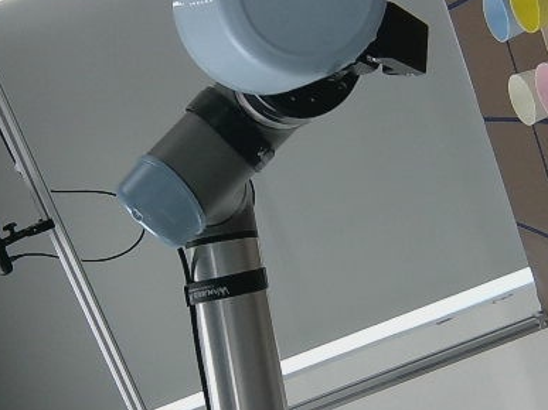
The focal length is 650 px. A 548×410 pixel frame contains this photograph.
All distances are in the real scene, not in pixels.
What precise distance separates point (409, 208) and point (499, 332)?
3.456 ft

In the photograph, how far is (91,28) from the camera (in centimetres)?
227.1

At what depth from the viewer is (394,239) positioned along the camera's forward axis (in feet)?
8.14

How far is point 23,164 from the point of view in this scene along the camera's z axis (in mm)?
1348

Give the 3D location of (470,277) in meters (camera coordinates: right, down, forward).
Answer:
(0.760, 0.282, 2.512)

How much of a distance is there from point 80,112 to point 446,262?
1.47 meters

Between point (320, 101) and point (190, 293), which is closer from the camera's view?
point (320, 101)

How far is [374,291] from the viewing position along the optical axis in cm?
252.3

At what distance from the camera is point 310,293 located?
252.0 cm

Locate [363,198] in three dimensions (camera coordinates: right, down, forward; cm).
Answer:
(33.4, -2.4, 244.9)

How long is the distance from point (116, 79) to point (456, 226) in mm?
1356

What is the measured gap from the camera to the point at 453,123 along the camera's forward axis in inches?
93.50

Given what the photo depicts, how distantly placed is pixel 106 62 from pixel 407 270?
4.403ft

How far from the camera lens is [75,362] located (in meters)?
2.50

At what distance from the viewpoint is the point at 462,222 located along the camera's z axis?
96.88 inches

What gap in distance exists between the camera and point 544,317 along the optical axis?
1.43m

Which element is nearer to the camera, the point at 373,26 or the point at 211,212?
the point at 373,26

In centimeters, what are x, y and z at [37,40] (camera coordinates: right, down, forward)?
(-81.6, -57.0, 227.9)

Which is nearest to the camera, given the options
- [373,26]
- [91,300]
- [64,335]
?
[373,26]

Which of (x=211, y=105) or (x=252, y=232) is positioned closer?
(x=211, y=105)

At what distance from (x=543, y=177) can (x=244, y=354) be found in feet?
2.60

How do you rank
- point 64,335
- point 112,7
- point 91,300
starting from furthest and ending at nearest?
point 64,335
point 112,7
point 91,300

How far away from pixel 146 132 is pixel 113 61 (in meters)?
0.27
